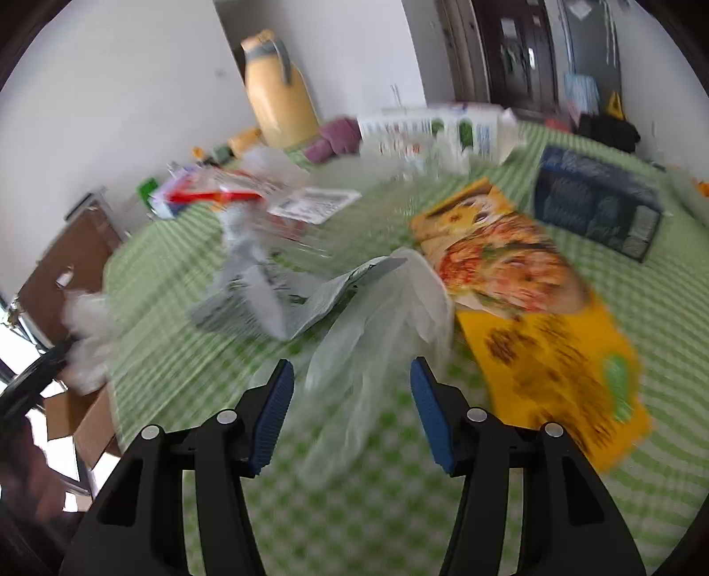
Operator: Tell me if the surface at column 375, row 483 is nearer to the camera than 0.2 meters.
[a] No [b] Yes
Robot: [b] Yes
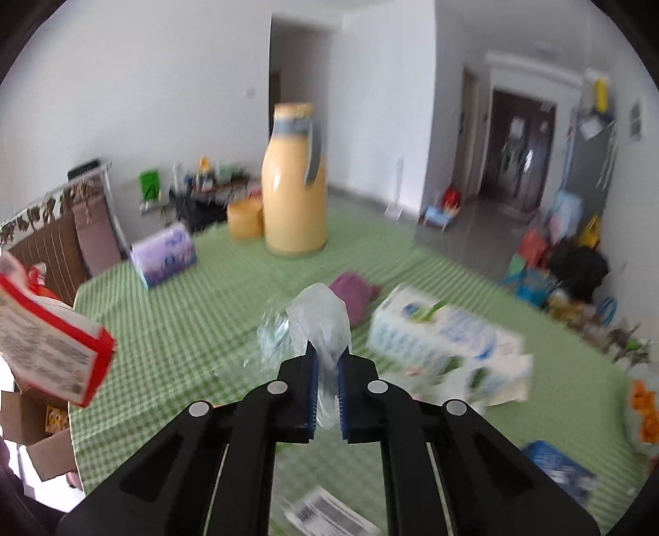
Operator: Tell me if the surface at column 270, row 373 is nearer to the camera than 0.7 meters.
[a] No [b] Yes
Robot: [b] Yes
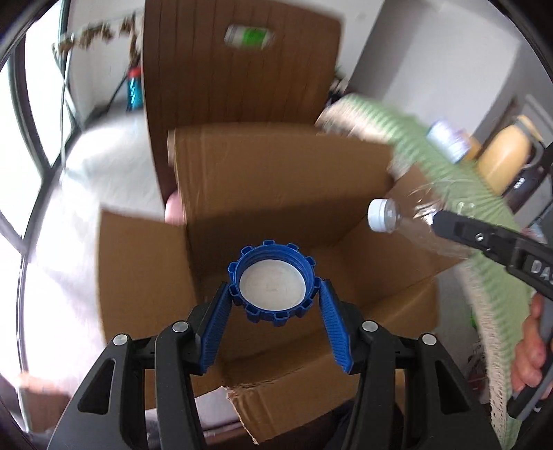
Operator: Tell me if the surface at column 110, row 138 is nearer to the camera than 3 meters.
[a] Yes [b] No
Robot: [a] Yes
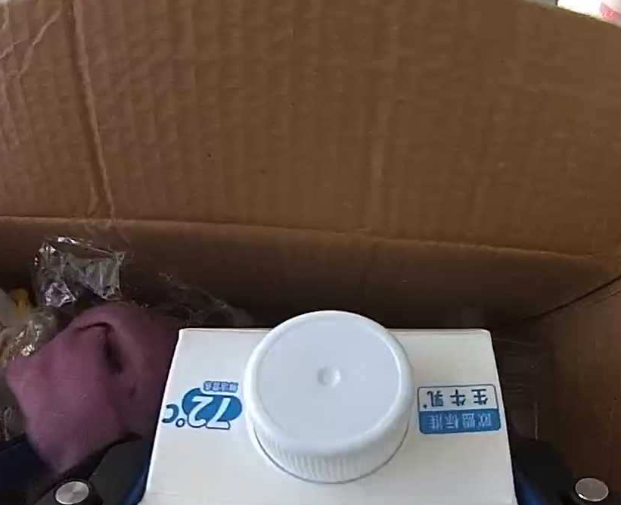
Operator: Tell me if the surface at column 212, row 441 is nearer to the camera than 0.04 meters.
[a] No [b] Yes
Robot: [a] No
